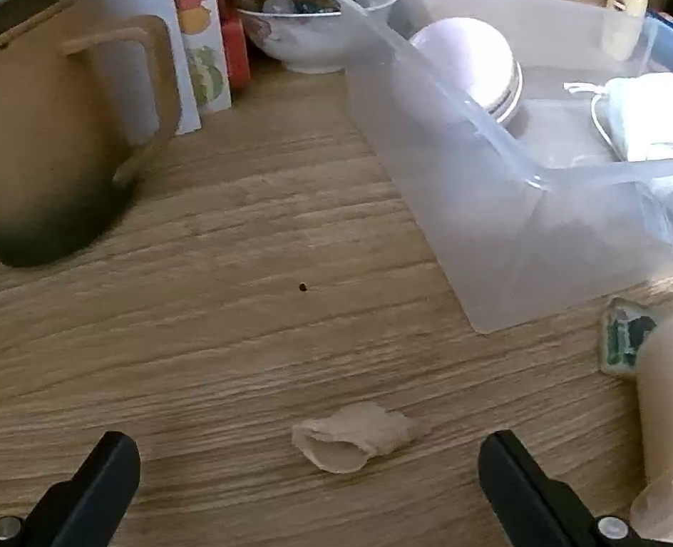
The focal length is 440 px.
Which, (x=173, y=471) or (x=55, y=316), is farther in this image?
(x=55, y=316)

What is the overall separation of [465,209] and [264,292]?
0.076 m

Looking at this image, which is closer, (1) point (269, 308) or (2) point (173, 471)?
(2) point (173, 471)

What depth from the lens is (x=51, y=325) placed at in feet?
0.484

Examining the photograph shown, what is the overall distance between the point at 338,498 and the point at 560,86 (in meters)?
0.289

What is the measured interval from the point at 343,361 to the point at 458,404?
0.130ft

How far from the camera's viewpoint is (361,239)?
17.5 centimetres

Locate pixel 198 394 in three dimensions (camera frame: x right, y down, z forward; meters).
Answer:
(-0.044, 0.038, 0.132)

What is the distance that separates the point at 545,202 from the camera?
9.4 centimetres

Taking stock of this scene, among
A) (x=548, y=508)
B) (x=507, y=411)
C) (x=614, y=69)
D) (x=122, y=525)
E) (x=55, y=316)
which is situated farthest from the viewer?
(x=614, y=69)

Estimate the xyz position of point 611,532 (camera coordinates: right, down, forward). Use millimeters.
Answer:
(54, 47, 61)

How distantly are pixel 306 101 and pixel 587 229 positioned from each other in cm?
18.4

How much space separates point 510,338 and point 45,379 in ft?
0.559

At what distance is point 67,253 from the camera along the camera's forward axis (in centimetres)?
16.7

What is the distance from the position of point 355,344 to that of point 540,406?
0.067 m

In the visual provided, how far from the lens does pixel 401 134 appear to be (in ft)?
0.543

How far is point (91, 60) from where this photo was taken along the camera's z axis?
5.17 inches

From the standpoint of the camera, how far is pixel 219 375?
5.37 inches

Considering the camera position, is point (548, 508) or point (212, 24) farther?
point (212, 24)

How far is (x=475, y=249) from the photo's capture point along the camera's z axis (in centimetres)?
13.1

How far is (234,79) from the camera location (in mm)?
230

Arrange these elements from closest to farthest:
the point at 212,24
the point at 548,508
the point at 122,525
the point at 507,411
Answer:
the point at 548,508 → the point at 122,525 → the point at 507,411 → the point at 212,24

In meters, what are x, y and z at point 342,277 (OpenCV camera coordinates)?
(0.002, 0.001, 0.162)
